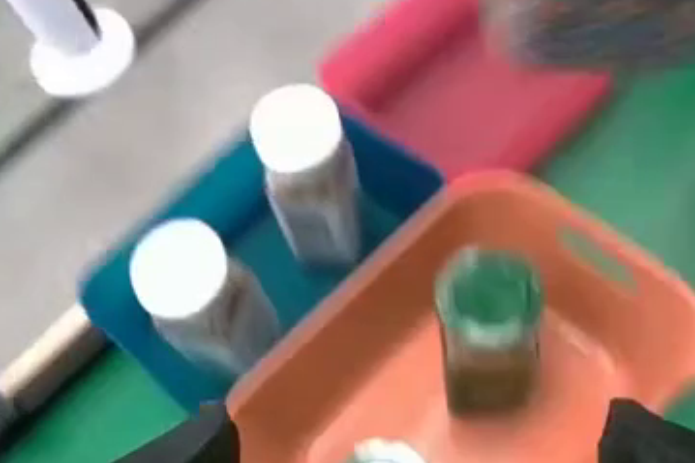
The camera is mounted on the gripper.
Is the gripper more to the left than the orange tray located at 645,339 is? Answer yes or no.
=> Yes.
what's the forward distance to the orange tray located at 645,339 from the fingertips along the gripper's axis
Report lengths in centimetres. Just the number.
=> 20.3
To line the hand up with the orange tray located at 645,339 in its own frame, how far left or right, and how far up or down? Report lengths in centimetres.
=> right: 13.5 and down: 6.0
